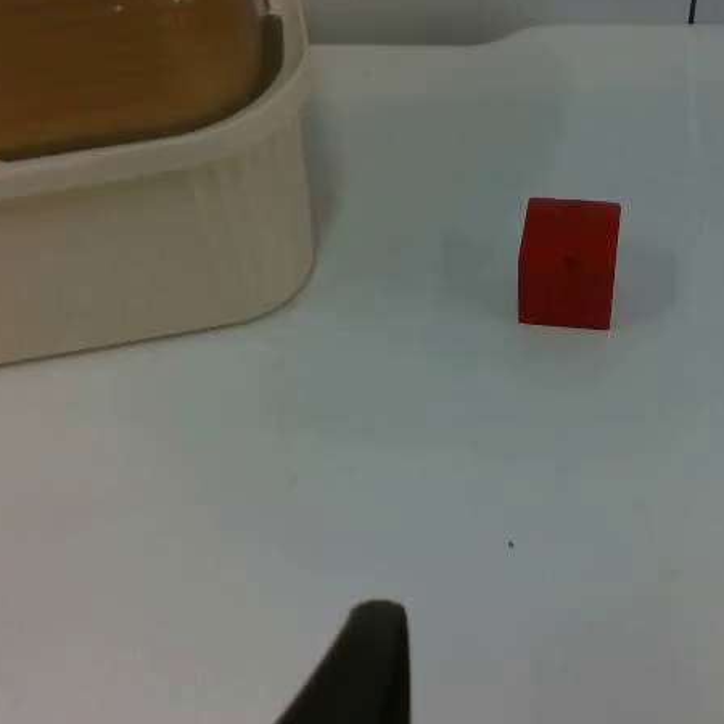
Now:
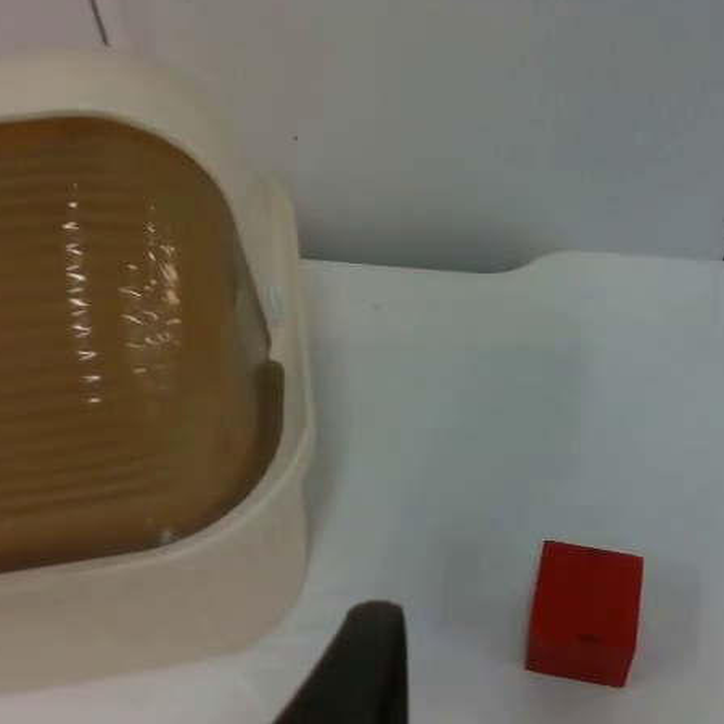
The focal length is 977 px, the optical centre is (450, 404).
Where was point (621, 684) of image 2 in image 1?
[606, 326]
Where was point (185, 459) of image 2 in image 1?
[196, 61]
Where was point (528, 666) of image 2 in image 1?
[522, 319]
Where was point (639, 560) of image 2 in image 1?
[617, 208]
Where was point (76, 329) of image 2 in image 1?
out of view
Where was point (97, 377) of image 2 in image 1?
out of view
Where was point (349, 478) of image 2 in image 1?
[348, 200]
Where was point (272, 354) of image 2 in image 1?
[272, 10]
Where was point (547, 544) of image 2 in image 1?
[532, 202]
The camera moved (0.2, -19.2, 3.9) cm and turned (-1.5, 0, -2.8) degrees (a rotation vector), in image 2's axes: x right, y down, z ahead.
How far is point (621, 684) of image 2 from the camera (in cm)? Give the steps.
Same point in image 1: (606, 326)
Lens distortion: small
Without the rotation = (606, 326) rotated by (1.5, 0, 2.8) degrees = (611, 308)
Parallax in y = 308 - 684 = -376 px
Pixels from centre = 308 - 404 = -96 px
Depth = (focal length · move down - pixels from centre · move ahead) / parallax = (977 · (-19.2) - (-96) · 3.9) / (-376) = (-18758.4 - (-374.4)) / (-376) = -18384 / (-376) = 48.9 cm
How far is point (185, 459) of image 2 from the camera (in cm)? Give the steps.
Same point in image 1: (196, 61)
Lens distortion: small
Without the rotation = (196, 61) rotated by (1.5, 0, 2.8) degrees = (211, 20)
Parallax in y = 20 - 459 = -439 px
Pixels from centre = 20 - 404 = -384 px
Depth = (focal length · move down - pixels from centre · move ahead) / parallax = (977 · (-19.2) - (-384) · 3.9) / (-439) = (-18758.4 - (-1497.6)) / (-439) = -17260.8 / (-439) = 39.3 cm
